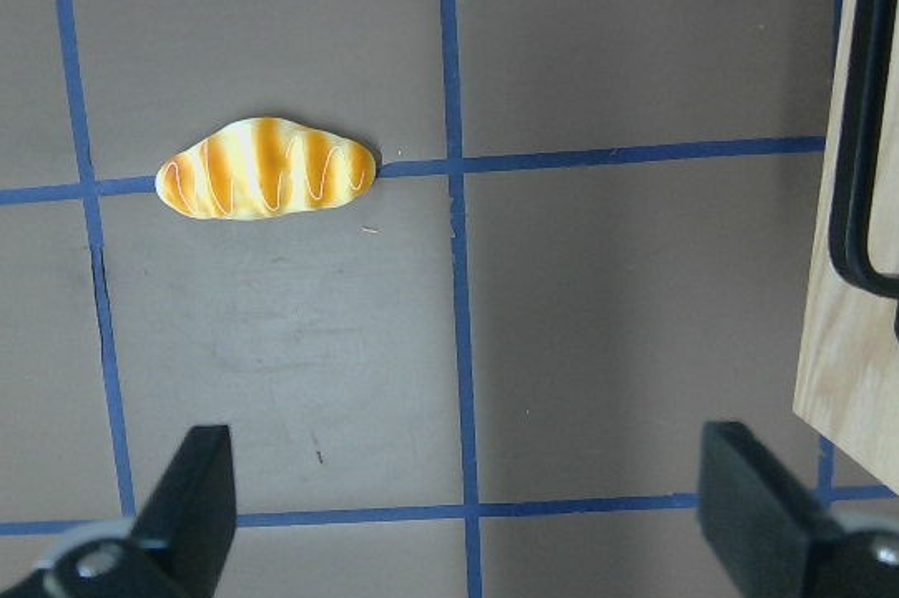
What's the camera depth reading for the handle at <879, 102>? 24.9 centimeters
Which way, and how far, should the hand shift sideways to be centered on the handle at <879, 102>? 13.7 centimeters right
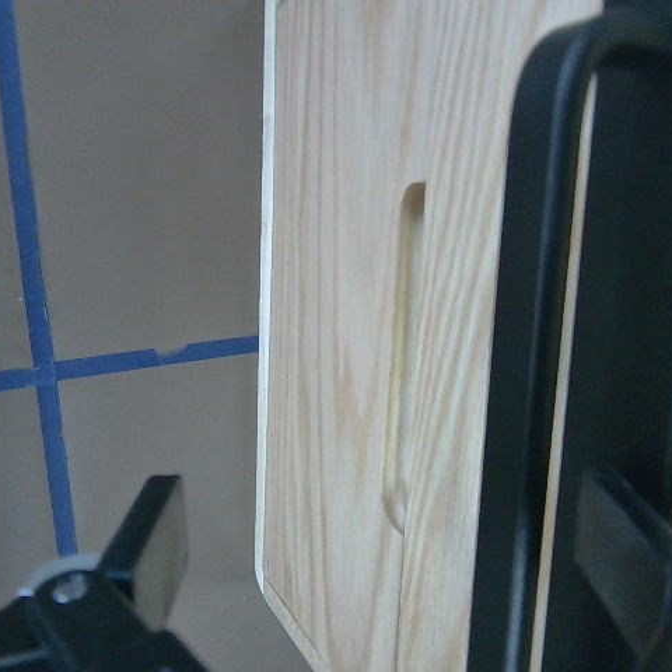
What's the camera depth reading for the long black bar handle at <532, 350>? 12.8 centimeters
Which way, and how far, should the hand shift sideways to be centered on the long black bar handle at <532, 350>? 2.8 centimeters right
